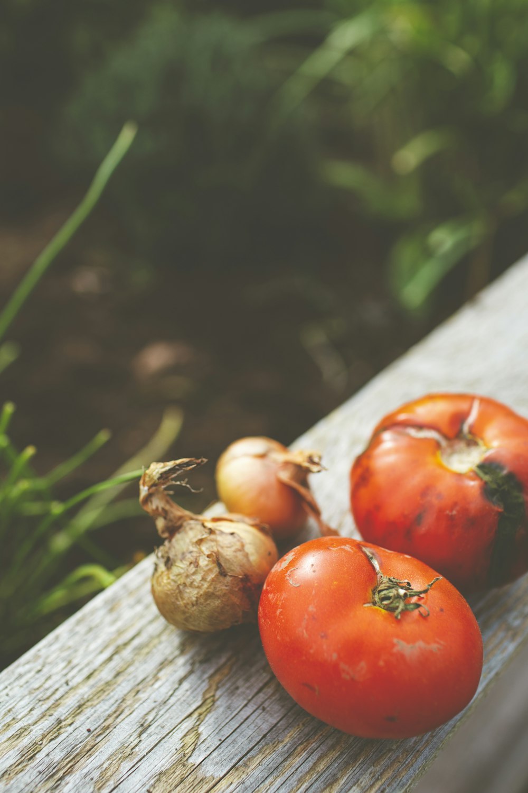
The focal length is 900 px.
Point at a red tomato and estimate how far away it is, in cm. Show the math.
Location: (368, 638)
Edges: (266, 580), (471, 697)
Span in the image = sqrt((471 - 266)^2 + (697 - 580)^2) = 236 px
Real span ≈ 7.7 cm
Depth = focal length * real span / span in the image = 900 * 7.7 / 236 = 29.4 cm
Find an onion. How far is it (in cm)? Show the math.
Location: (203, 558)
Edges: (153, 462), (237, 624)
Span in the image = sqrt((237 - 153)^2 + (624 - 462)^2) = 182 px
Real span ≈ 6.7 cm
Depth = focal length * real span / span in the image = 900 * 6.7 / 182 = 33.1 cm
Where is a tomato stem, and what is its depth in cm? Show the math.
Location: (396, 591)
Edges: (361, 549), (428, 614)
Span in the image = sqrt((428 - 361)^2 + (614 - 549)^2) = 93 px
Real span ≈ 3.1 cm
Depth = focal length * real span / span in the image = 900 * 3.1 / 93 = 30.0 cm
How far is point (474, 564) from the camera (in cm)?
33.8
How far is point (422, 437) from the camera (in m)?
0.36
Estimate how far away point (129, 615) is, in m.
0.37
